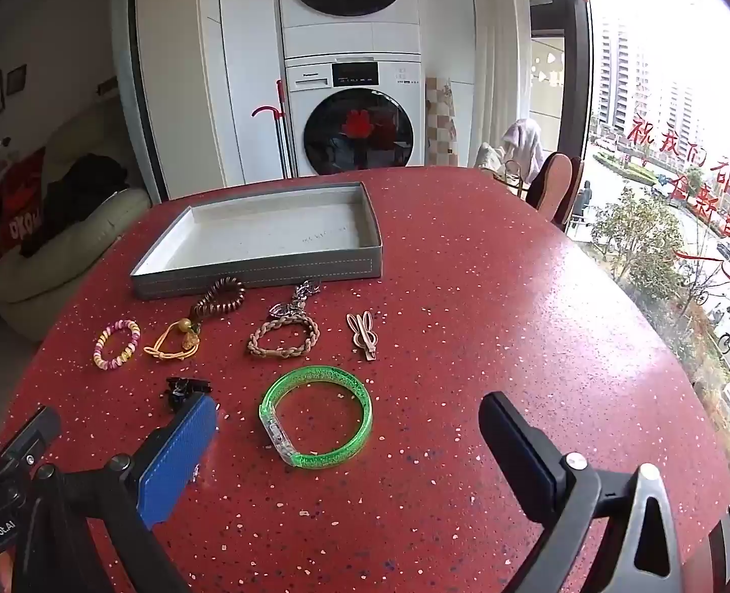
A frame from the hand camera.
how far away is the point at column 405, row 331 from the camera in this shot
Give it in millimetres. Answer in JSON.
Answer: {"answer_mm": 258}
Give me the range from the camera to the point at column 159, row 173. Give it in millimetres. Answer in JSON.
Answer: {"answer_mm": 961}
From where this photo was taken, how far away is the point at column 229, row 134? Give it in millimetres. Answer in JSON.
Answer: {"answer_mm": 1124}
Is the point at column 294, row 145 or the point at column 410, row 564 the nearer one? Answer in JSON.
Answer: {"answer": "point at column 410, row 564"}
